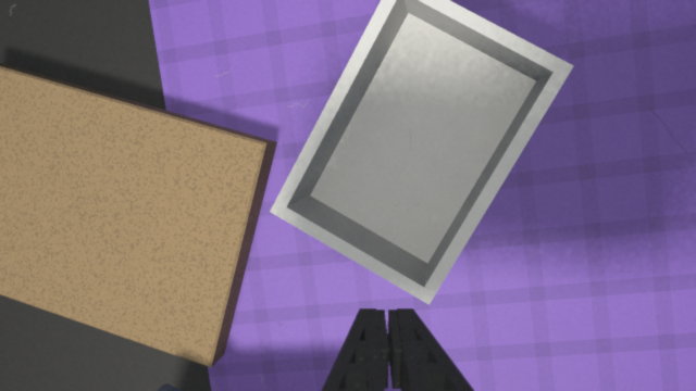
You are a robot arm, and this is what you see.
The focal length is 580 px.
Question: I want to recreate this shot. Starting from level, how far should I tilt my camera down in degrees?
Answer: 78

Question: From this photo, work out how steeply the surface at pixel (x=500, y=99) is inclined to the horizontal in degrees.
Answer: 0

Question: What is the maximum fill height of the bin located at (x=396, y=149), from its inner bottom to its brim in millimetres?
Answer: 30

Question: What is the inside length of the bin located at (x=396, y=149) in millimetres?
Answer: 68

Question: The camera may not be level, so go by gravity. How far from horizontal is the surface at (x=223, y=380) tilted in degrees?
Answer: 0

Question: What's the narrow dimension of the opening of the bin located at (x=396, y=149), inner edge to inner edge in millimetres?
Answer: 46

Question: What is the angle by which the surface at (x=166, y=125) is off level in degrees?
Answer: 0

